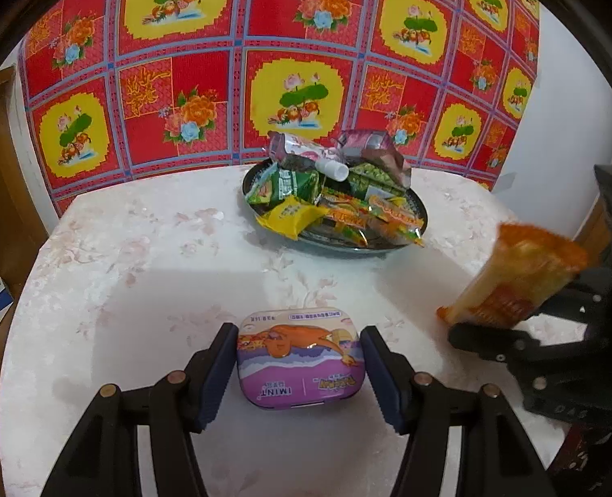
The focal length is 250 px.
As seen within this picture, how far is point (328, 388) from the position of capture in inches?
3.74

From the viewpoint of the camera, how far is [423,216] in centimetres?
21.2

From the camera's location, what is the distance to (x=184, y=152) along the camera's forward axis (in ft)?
0.86

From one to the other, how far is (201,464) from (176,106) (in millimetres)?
316

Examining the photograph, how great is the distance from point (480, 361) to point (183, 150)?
1.183ft

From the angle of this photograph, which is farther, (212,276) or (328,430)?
(212,276)

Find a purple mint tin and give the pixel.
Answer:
(300, 361)

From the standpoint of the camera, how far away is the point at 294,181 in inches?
7.35

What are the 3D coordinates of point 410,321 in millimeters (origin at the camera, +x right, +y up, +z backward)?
(69, -47, -147)

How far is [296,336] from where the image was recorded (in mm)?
108

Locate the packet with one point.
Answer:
(518,280)

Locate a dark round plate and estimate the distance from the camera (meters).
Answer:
(421,213), 0.217 meters

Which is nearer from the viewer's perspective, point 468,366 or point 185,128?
point 468,366

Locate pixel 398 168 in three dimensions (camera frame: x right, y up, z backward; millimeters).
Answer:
(86, 75, -210)

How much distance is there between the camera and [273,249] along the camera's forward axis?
7.07 inches

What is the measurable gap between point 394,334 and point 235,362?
0.310 feet

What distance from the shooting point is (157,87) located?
19.3cm

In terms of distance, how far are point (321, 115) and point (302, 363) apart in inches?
11.28

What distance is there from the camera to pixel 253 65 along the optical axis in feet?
0.71

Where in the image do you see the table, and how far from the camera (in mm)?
[146,272], 148 mm

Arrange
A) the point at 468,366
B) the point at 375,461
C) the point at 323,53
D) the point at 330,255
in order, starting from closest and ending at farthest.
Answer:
the point at 375,461
the point at 468,366
the point at 330,255
the point at 323,53
